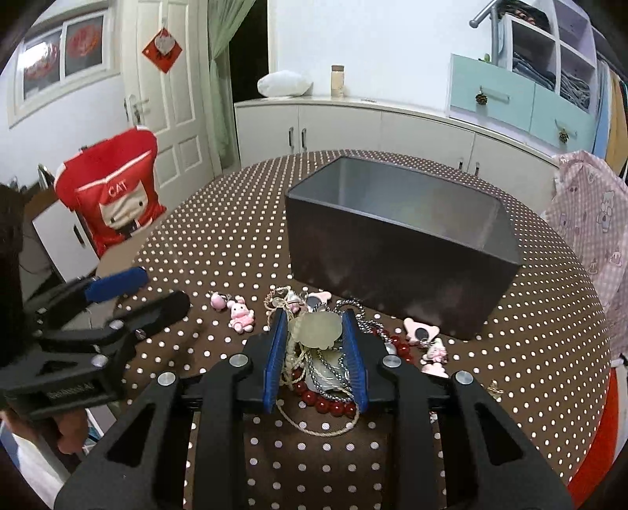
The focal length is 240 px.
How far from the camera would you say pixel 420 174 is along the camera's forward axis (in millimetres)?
174

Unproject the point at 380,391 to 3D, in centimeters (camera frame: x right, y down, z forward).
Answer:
(2.0, 4.1, 6.3)

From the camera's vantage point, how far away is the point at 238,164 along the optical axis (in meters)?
2.349

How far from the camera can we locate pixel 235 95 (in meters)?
1.972

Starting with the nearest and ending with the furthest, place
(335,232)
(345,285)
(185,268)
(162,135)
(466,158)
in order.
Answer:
(335,232)
(345,285)
(185,268)
(466,158)
(162,135)

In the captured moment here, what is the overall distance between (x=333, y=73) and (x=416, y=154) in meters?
0.690

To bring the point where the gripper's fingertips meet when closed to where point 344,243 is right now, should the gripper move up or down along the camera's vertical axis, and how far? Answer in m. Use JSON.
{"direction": "up", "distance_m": 0.044}

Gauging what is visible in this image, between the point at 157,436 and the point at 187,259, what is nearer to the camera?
the point at 157,436

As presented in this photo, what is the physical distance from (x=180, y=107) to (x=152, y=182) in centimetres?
123.2

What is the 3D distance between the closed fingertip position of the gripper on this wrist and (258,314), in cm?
4.5

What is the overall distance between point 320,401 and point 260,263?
12.0cm

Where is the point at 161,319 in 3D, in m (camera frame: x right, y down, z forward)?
(-0.079, 0.033, 0.106)

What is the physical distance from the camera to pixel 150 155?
0.714 meters

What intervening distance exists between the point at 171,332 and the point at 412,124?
95.7cm

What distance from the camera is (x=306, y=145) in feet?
3.381

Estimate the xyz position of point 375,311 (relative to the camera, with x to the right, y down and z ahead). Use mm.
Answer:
(41, 37, 156)

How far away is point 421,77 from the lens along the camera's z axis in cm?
92.5

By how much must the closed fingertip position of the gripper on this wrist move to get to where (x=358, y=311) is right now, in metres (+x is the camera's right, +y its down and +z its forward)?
(0.029, 0.000, 0.027)

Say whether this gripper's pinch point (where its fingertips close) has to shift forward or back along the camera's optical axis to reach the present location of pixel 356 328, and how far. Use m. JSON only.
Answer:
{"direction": "back", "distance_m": 0.030}

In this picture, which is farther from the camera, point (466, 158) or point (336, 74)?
point (336, 74)

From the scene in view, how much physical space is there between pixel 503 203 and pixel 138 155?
1.081 m

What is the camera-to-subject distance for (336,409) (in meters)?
0.103

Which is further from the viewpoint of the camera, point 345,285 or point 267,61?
point 267,61

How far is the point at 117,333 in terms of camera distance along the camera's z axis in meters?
0.080

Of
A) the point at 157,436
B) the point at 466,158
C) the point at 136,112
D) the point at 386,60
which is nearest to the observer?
the point at 157,436

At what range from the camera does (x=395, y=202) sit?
0.201 m

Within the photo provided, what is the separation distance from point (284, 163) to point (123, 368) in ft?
1.203
